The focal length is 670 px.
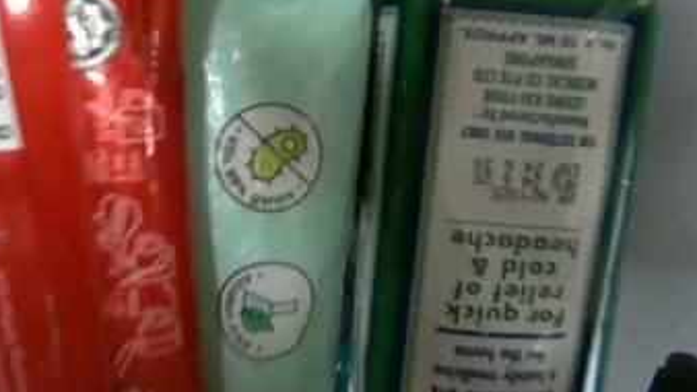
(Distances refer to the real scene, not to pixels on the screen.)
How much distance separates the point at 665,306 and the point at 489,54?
0.246ft

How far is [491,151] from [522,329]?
23 mm

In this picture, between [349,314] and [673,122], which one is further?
[673,122]

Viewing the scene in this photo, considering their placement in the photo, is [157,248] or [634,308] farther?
[634,308]

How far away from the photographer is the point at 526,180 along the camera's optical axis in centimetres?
8.2

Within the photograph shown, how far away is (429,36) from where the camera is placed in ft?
0.256

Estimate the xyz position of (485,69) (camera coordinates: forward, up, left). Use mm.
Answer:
(78, 15, -16)

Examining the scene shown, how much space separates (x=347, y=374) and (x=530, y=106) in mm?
43

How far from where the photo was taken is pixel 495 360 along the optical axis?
0.086m

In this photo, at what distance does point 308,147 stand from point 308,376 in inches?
1.20

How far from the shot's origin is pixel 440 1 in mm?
77

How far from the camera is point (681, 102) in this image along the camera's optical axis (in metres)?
0.119

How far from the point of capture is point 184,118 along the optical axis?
7.5cm

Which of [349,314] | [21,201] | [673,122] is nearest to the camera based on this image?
[21,201]

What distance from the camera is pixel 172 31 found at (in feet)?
0.231

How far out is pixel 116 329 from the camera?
0.076 m

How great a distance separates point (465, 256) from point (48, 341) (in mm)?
49

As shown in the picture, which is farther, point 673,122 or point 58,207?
point 673,122

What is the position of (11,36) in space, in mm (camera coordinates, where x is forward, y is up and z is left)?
(65, 16, 34)

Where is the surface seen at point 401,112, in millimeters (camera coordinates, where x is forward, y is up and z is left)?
(81, 10, -6)

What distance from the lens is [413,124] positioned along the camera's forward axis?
8.0 centimetres

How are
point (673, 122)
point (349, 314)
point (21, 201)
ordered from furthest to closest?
point (673, 122) > point (349, 314) > point (21, 201)
